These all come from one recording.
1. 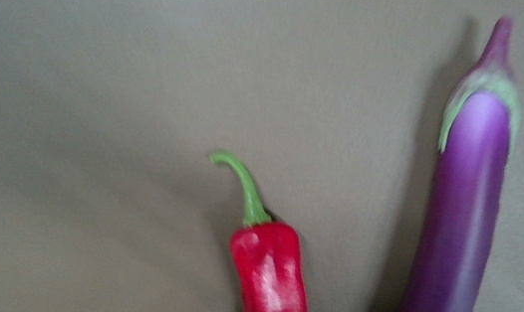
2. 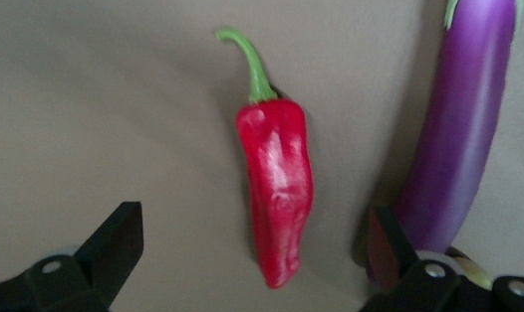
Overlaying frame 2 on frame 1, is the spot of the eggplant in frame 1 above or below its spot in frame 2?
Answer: below
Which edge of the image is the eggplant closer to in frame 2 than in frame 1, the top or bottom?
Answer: top
